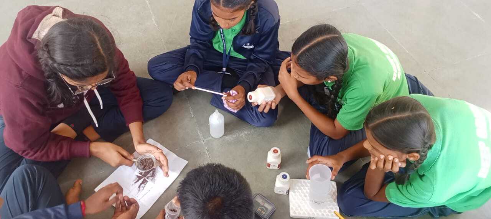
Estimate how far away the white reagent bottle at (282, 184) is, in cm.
162.5
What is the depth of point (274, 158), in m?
1.70
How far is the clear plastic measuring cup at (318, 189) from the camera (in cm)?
157.7
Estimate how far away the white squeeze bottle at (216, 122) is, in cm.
176.9
